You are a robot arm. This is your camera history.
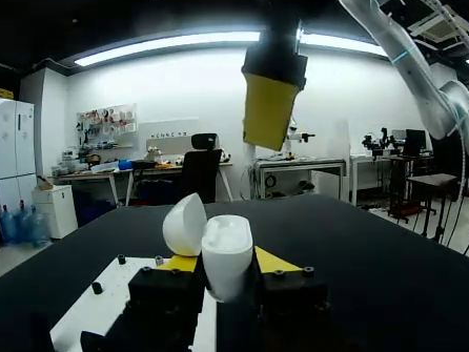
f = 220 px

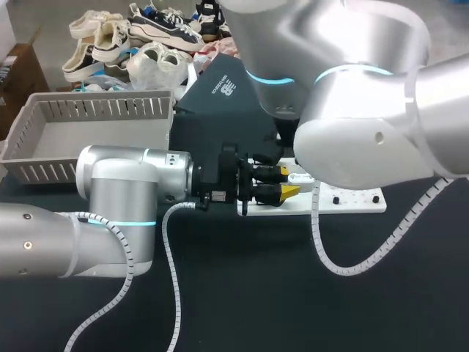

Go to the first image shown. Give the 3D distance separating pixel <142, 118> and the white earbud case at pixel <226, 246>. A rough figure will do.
About 330 centimeters.
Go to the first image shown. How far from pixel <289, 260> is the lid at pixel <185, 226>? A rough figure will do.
Looks like 24 centimeters.
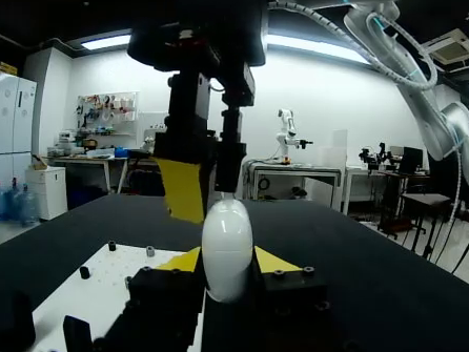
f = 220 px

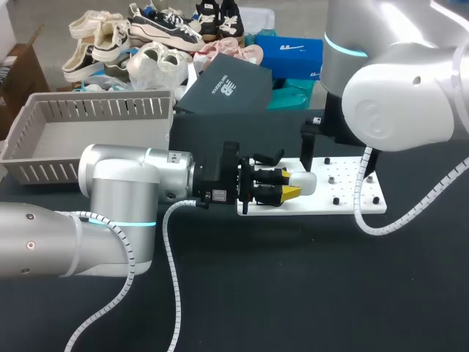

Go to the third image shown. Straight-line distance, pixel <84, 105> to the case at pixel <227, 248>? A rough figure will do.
It's about 387 centimeters.
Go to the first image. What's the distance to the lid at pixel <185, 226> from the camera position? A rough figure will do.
11 centimeters.
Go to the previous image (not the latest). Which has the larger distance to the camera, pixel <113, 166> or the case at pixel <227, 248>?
Pixel <113, 166>, I'd say.
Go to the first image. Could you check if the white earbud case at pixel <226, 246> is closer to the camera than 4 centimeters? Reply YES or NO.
NO
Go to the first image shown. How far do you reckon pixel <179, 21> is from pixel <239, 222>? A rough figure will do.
Estimated: 340 centimeters.
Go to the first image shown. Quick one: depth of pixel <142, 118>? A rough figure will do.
Roughly 299 centimeters.
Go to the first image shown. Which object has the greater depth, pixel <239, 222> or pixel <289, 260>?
Pixel <289, 260>, by depth.
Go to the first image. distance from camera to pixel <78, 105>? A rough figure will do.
The camera is 294 centimeters from pixel <78, 105>.
